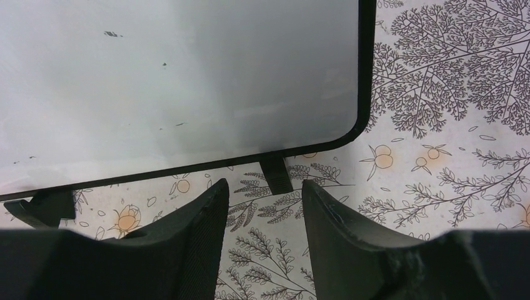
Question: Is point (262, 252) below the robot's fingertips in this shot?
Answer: yes

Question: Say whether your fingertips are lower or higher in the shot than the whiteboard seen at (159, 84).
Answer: lower

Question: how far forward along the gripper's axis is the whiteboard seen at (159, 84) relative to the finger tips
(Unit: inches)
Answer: 0.5 in

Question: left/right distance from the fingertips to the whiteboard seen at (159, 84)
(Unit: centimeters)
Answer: 4.4 cm left

